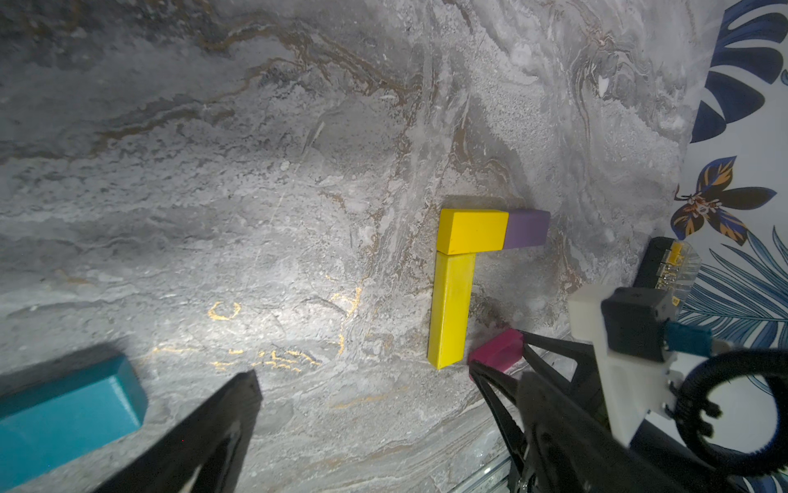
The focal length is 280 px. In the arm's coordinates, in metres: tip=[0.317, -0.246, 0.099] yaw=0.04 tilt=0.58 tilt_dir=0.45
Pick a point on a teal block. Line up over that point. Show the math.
Teal block: pixel (64, 410)
Spot straight below the gripper: (314, 291)
Error right in the picture: about -0.106 m
Error up in the picture: about -0.018 m
Picture right, in the arm's axes = (cos(yaw), sin(yaw)) = (cos(0.04), sin(0.04)) = (0.999, 0.040)
Picture up, in the arm's axes = (-sin(yaw), cos(yaw)) = (-0.040, 0.999)
Move = error right * picture right + error up * picture up = -0.106 * (0.999, 0.040) + (-0.018) * (-0.040, 0.999) = (-0.105, -0.022) m
New position = tip + move = (0.317, -0.246) + (-0.105, -0.022) = (0.212, -0.268) m
Length of the move = sqrt((-0.105)^2 + (-0.022)^2) = 0.107 m
Lined up before the move (within 0.02 m)? 0.107 >= 0.02, so no
